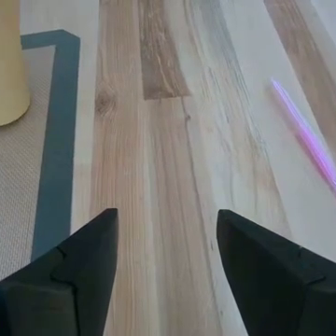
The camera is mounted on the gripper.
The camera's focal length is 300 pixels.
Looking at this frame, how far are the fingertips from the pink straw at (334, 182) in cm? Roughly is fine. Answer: 15
